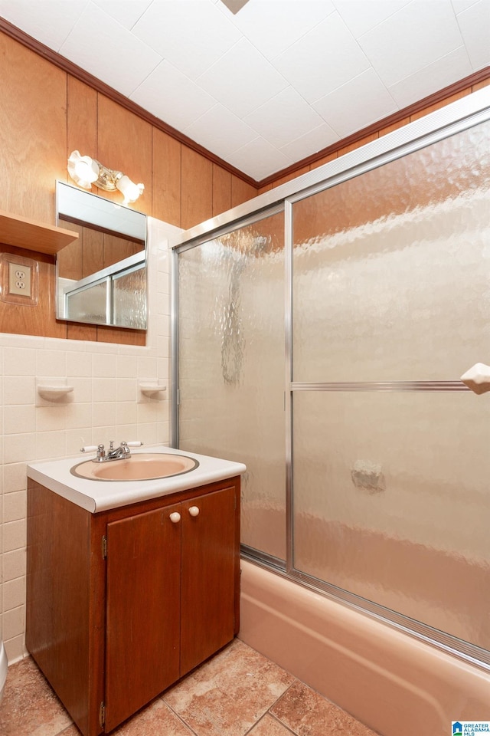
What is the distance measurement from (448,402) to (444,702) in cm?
82

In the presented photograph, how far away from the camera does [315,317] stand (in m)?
1.44

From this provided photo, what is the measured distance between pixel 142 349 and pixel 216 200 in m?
1.13

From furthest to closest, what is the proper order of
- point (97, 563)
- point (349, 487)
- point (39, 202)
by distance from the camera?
point (39, 202)
point (349, 487)
point (97, 563)

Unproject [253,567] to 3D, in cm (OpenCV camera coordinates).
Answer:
(4, 83, 156)

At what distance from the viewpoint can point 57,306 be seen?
1.60 meters

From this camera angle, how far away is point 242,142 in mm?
2217

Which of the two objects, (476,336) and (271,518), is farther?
(271,518)

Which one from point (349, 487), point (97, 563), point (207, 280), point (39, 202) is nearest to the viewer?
point (97, 563)

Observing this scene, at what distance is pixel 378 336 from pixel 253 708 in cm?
129

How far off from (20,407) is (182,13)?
1651mm

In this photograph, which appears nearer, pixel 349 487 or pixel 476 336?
pixel 476 336

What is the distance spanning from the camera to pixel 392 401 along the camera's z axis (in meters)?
1.23

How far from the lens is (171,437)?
6.68 ft

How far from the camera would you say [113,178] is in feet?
5.81

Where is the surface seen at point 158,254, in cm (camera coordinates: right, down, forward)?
(-47, -61, 203)

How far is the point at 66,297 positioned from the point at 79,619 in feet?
3.94

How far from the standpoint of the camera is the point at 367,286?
130cm

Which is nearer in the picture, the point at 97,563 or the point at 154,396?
the point at 97,563

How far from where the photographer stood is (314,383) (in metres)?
1.43

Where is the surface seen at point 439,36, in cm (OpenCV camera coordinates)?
(80, -136, 154)

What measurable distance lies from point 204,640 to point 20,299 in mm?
1490

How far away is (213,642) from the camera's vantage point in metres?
1.42
